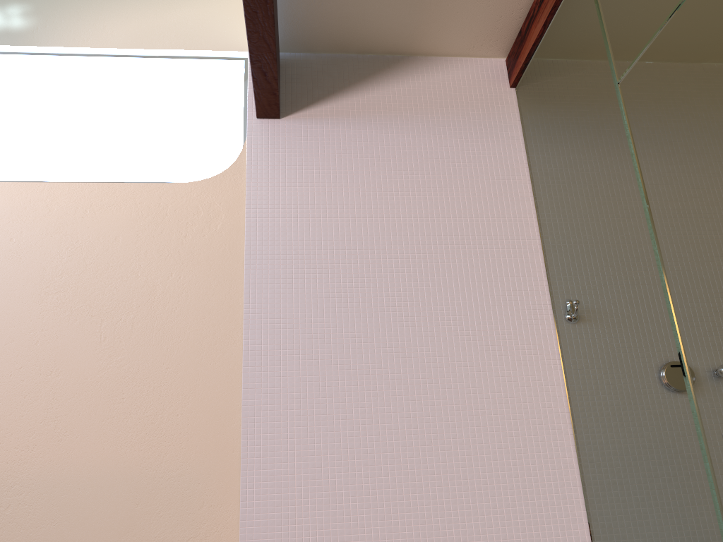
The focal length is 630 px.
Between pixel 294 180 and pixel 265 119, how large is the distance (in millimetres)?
293

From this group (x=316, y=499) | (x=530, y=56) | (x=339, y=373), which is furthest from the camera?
(x=530, y=56)

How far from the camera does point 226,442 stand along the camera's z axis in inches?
76.8

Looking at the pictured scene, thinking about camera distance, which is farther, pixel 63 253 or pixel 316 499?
pixel 63 253

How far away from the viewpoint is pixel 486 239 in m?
2.27

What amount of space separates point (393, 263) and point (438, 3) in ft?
3.25

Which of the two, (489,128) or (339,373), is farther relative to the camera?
(489,128)

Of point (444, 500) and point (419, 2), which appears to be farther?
point (419, 2)

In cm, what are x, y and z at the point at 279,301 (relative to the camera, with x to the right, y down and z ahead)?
(-28, 2, 212)

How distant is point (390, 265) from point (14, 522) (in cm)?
140

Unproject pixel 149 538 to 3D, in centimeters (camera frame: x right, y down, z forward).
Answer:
(-63, 72, 185)

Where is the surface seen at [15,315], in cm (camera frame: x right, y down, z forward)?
(-112, 6, 202)

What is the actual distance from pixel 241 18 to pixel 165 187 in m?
0.85

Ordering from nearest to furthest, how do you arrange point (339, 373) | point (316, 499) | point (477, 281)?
point (316, 499) → point (339, 373) → point (477, 281)

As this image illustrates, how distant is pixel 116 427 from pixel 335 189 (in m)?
1.10

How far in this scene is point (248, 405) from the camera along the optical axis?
199cm

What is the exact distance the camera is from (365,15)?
2.36 metres

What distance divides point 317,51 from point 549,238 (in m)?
1.20

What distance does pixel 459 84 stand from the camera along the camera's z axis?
2540 mm

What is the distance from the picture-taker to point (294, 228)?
2219 mm

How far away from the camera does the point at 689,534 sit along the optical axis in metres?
1.45

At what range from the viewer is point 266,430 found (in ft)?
6.46

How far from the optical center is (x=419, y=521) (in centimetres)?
193
